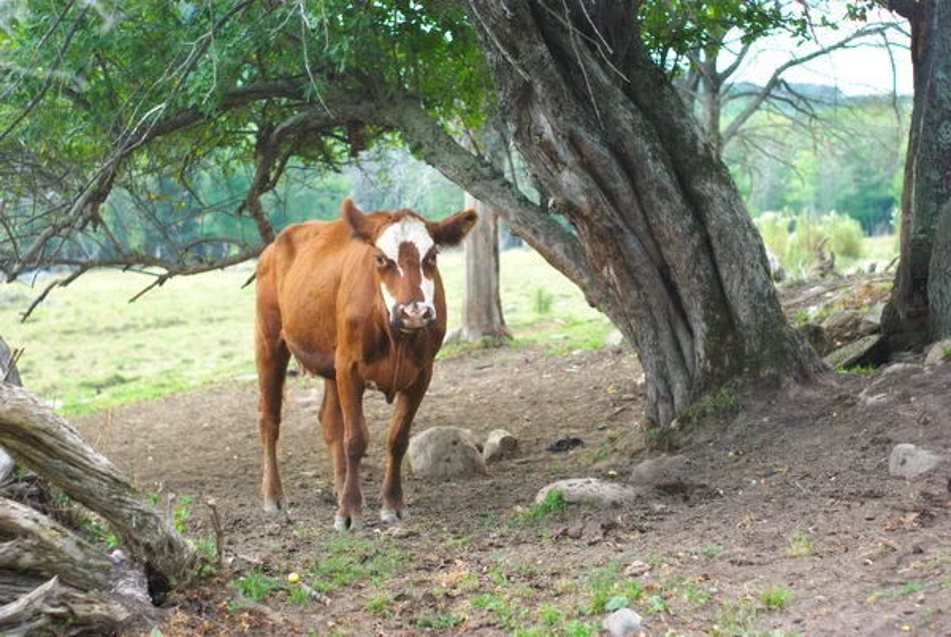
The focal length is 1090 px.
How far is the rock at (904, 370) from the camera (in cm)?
766.4
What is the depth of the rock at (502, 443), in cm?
966.4
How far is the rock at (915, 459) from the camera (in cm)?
626.6
